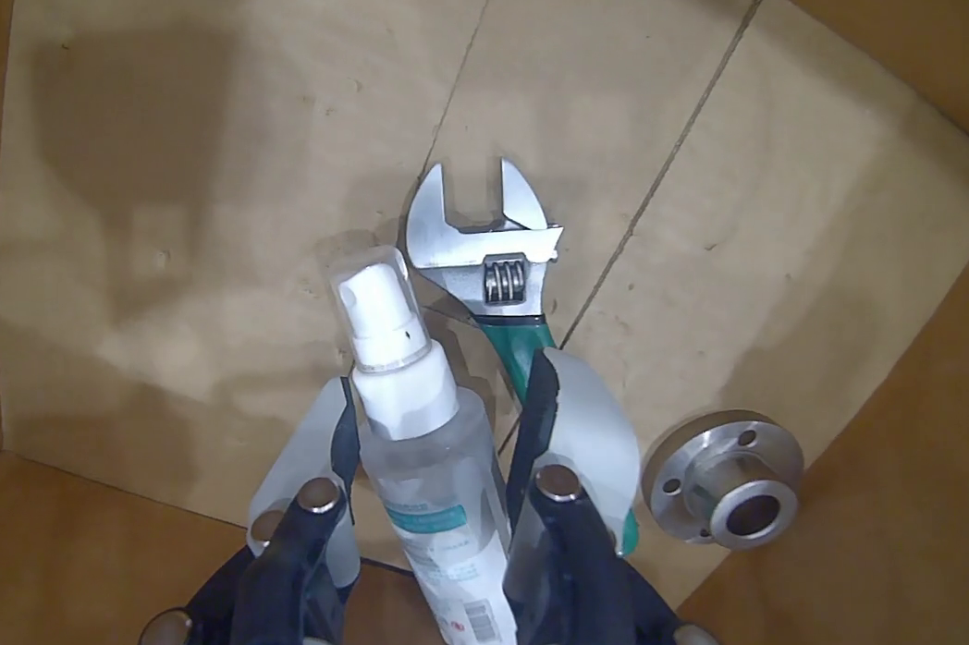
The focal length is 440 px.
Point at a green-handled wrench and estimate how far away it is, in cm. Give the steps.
Location: (493, 267)
Endpoints: (458, 299), (553, 224)
Size in pixels = sqrt((553 - 458)**2 + (299 - 224)**2) = 121 px
Physical size ~ 3.7 cm
Distance from the camera = focal length * physical size / size in pixels = 440 * 3.7 / 121 = 13.5 cm
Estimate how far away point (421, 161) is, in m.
0.134
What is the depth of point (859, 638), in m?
0.143
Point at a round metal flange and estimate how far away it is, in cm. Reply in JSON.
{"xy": [728, 470], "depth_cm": 17.1}
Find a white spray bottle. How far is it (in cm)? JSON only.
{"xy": [427, 450], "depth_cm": 12.1}
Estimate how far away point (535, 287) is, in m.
0.142
